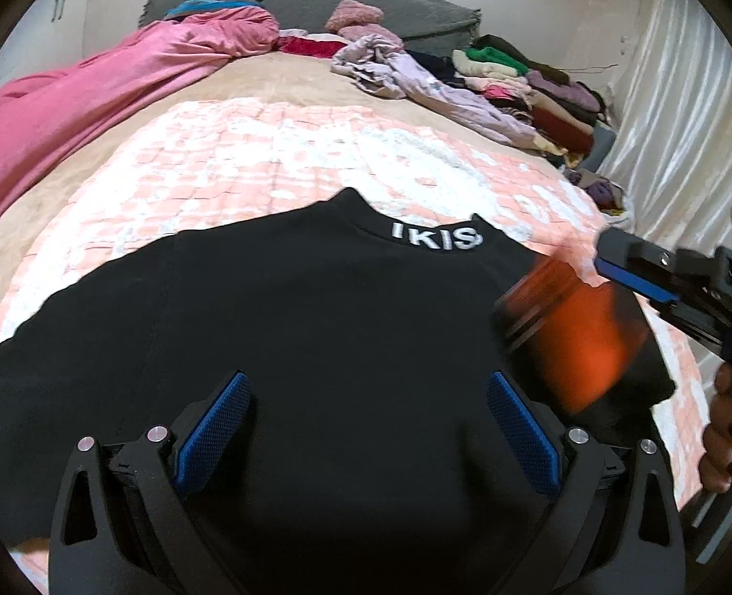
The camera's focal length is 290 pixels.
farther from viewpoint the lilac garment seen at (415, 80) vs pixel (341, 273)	the lilac garment seen at (415, 80)
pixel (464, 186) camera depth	34 centimeters
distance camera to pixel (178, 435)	6 centimeters
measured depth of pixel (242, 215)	20 centimeters
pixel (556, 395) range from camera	13 centimeters
